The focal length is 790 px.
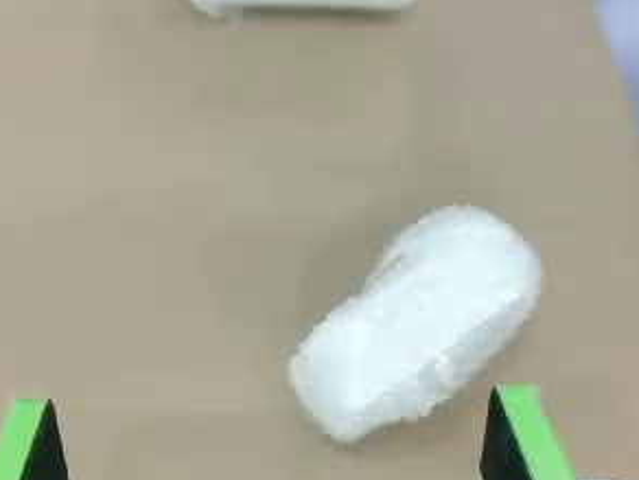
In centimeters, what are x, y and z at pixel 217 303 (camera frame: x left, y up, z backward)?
(6.6, -4.2, -51.5)

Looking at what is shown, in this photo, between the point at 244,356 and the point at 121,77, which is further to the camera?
the point at 121,77

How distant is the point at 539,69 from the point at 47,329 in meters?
0.409

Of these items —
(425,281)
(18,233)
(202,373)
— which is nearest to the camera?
(425,281)

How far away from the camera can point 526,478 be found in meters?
0.117

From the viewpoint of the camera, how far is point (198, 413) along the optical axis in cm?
48.5

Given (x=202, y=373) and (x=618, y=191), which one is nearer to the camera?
(x=202, y=373)

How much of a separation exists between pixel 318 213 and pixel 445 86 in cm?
14.3

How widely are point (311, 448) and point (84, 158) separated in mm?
262

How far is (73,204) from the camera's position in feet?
1.784

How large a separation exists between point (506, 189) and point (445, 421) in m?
0.170

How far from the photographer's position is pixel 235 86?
1.920 ft

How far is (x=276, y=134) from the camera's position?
568 mm

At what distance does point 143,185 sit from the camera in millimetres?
551

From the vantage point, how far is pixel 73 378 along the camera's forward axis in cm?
49.2

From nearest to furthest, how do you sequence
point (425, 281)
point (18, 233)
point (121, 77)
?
point (425, 281) < point (18, 233) < point (121, 77)

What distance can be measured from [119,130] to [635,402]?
0.408 m

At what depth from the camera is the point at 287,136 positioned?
567 millimetres

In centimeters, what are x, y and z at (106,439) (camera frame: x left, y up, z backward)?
(13.1, -12.6, -47.7)

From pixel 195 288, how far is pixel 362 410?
161 millimetres

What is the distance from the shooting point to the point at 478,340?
1.403 feet

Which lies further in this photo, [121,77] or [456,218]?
[121,77]

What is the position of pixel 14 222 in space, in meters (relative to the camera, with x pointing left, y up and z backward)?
(0.216, 0.011, -0.538)
